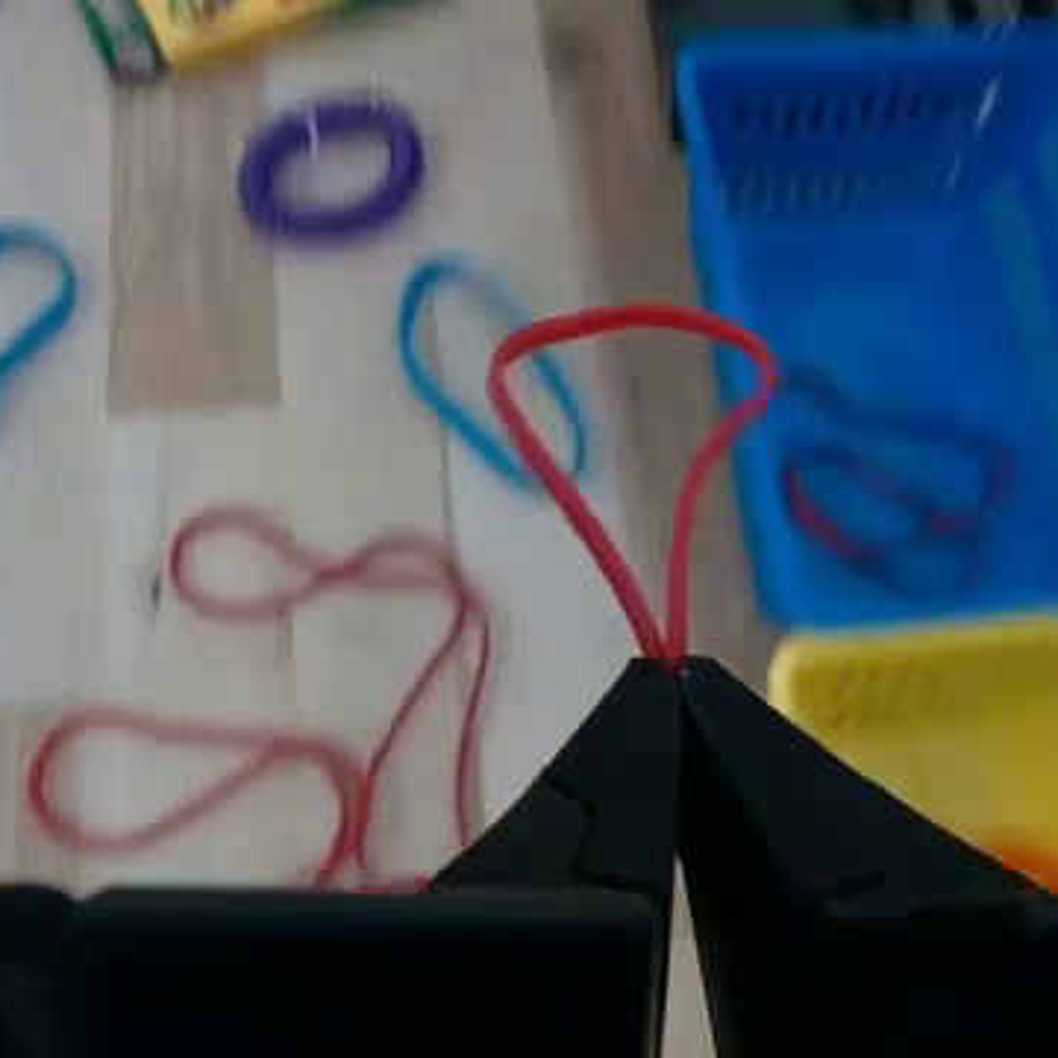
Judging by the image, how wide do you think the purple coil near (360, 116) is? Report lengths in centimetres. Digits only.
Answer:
5.3
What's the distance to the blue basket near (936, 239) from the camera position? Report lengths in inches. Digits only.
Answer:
11.6
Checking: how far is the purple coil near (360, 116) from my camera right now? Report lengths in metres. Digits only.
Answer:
0.290
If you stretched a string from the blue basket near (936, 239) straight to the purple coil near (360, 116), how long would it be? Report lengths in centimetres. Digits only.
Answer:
18.1
